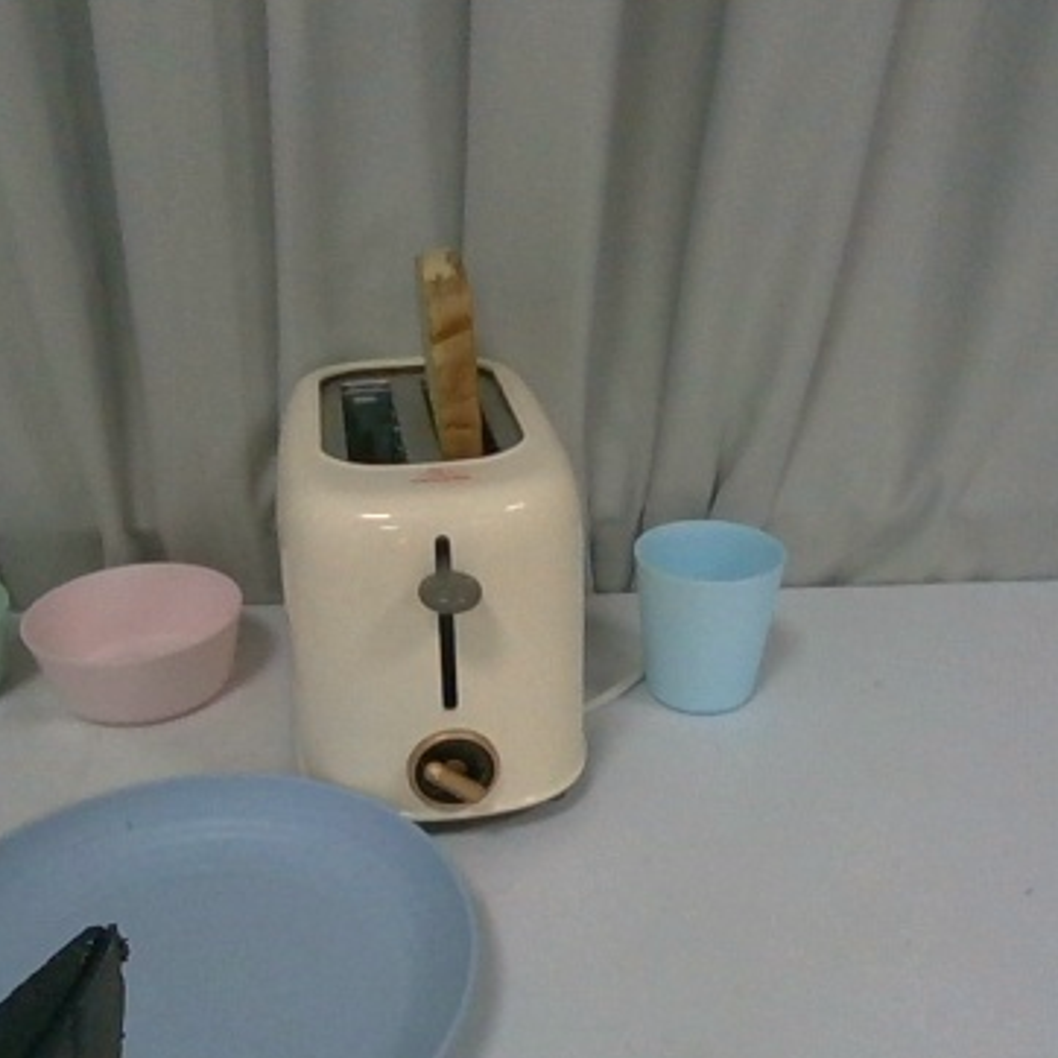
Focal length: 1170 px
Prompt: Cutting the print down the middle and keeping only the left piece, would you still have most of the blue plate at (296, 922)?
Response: yes

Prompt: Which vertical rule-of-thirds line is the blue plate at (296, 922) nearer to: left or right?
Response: left

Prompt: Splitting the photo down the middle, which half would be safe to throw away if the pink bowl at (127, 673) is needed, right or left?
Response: right

